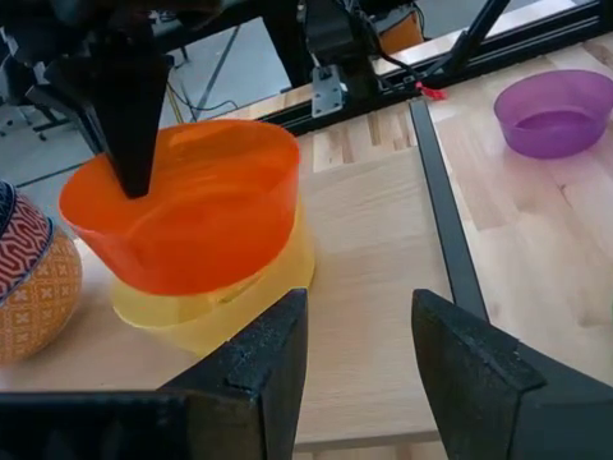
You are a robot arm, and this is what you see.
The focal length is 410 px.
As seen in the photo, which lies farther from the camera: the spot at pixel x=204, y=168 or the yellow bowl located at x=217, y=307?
the spot at pixel x=204, y=168
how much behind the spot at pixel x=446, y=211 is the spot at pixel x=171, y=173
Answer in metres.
0.051m
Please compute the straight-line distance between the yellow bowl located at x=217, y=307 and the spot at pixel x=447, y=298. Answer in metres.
0.111m
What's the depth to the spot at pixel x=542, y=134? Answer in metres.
0.431m
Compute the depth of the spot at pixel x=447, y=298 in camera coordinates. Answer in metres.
0.198m
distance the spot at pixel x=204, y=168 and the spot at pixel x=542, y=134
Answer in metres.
0.370m
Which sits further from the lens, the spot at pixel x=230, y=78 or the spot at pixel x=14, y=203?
the spot at pixel x=230, y=78
